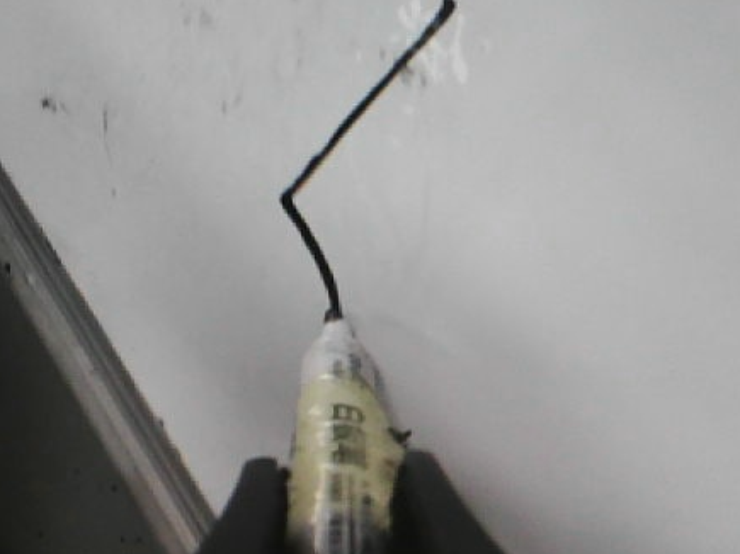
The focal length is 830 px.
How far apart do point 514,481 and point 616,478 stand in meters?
0.023

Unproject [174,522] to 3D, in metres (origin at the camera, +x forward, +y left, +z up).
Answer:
(0.222, 0.053, -0.066)

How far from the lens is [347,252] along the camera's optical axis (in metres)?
0.203

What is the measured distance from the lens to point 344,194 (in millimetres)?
203

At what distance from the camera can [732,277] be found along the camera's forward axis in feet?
0.510

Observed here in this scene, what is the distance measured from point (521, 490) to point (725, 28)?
3.93 inches

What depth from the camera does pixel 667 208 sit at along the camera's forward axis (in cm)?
16.1

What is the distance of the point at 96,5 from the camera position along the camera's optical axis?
0.246 meters

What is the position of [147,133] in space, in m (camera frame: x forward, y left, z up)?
(0.236, 0.063, 0.041)

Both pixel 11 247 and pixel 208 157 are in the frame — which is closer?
pixel 208 157

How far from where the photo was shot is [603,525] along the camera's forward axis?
0.560 ft

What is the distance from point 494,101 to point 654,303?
5.4cm

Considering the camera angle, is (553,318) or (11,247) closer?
(553,318)

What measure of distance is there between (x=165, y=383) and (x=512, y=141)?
0.388ft

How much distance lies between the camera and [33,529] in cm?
109.3

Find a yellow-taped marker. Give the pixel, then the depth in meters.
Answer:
(342, 471), 0.105 meters

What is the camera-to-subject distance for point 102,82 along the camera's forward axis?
0.244 m

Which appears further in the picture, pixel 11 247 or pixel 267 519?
pixel 11 247
